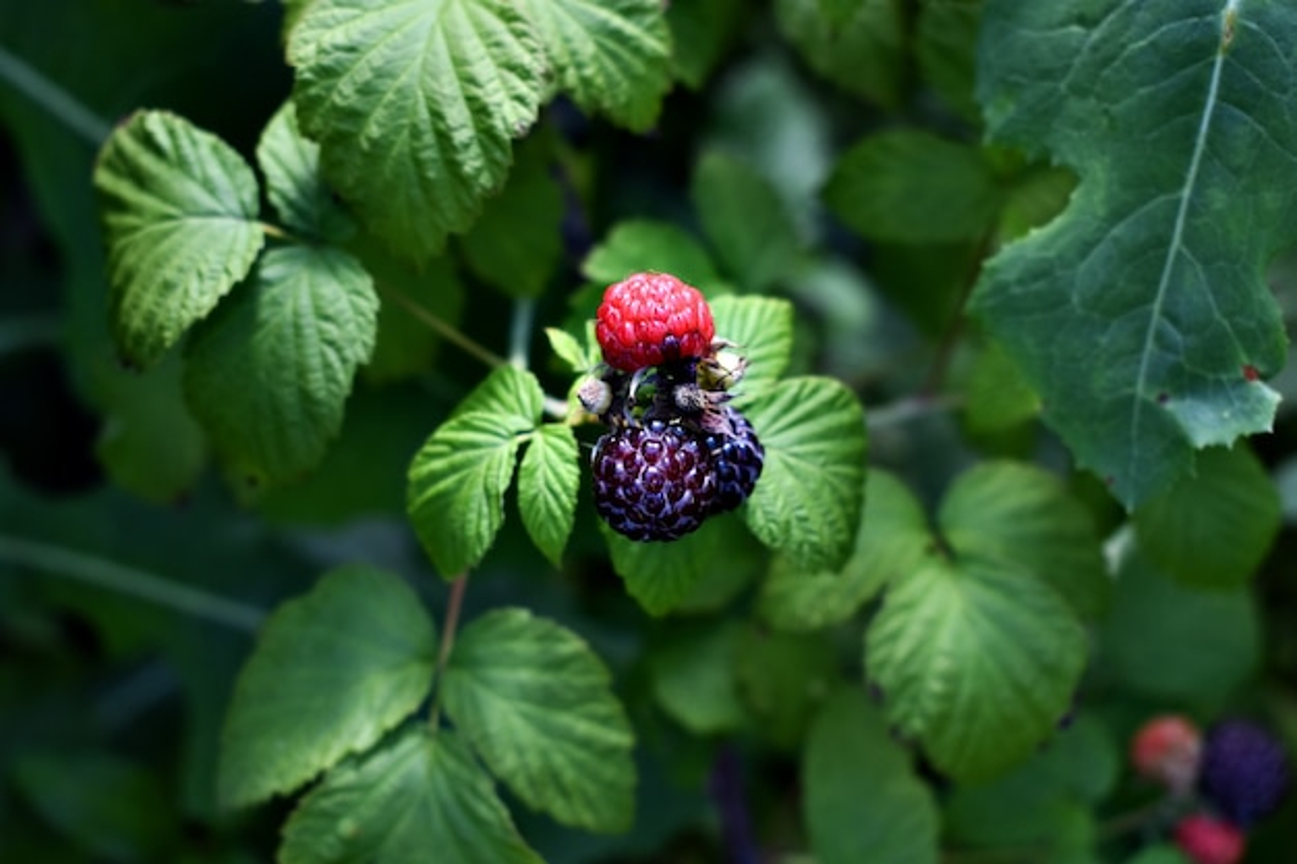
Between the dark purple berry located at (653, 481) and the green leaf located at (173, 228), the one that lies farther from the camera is the green leaf.
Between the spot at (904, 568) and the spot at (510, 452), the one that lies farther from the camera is the spot at (904, 568).
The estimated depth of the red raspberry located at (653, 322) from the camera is 0.233 m.
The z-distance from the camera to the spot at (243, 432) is 0.265 m.
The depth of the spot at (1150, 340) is 0.263 m.
